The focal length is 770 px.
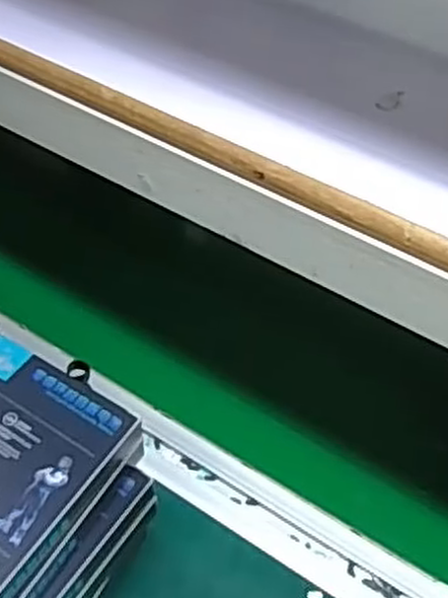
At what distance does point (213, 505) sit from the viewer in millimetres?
482

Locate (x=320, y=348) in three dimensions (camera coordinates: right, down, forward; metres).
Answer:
(0.078, 0.039, 0.639)

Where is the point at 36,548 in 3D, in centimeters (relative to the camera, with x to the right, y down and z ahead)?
(-8.1, 10.5, 35.1)

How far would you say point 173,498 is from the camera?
0.478 m

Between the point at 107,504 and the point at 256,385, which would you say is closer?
the point at 107,504

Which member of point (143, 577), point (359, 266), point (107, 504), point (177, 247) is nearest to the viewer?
point (359, 266)

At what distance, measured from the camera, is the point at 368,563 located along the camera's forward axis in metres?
0.480

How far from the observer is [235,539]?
1.545 feet

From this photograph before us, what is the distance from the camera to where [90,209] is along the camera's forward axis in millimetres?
559

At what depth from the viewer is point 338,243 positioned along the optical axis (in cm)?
35.3

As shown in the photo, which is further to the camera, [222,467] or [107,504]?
[222,467]

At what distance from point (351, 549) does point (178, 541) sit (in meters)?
0.105

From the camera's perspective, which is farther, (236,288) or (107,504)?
(236,288)

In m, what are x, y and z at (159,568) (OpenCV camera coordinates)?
(-0.036, 0.148, 0.456)

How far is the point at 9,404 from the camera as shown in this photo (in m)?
0.391

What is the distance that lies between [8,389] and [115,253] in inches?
7.95

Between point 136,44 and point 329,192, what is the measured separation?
15.8 cm

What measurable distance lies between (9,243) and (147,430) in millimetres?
161

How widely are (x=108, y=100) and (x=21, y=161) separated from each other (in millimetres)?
166

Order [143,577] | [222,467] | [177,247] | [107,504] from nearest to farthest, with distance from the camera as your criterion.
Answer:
[107,504]
[143,577]
[222,467]
[177,247]

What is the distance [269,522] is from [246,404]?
0.162 metres

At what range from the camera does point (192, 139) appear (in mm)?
359

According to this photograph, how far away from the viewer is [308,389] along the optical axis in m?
0.641
